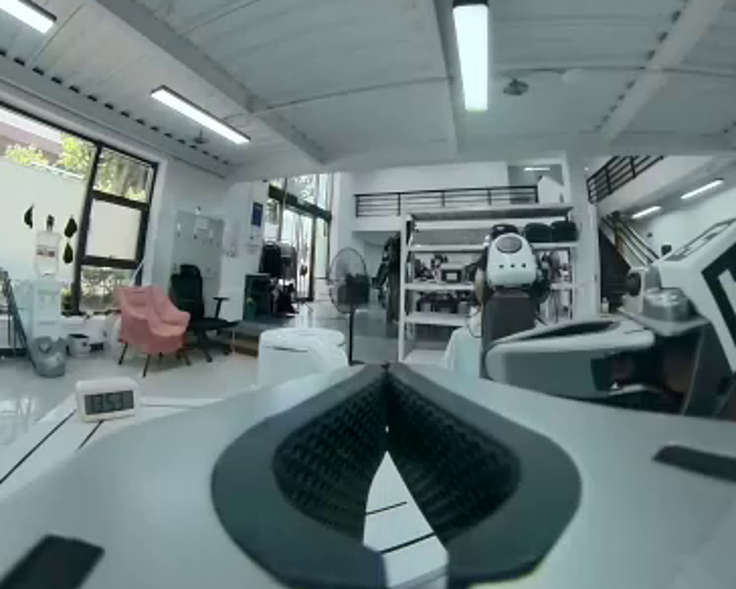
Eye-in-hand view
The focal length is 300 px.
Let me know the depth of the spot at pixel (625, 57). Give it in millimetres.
Estimated at 1526 millimetres.
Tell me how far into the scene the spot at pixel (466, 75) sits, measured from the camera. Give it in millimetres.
It's roughly 1705 millimetres from the lens.
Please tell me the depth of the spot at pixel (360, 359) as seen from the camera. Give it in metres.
About 3.972 metres from the camera.
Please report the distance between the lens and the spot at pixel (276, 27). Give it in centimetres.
The depth is 164.0 centimetres.
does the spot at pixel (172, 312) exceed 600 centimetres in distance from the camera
no
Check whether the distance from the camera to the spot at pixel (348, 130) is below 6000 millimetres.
yes
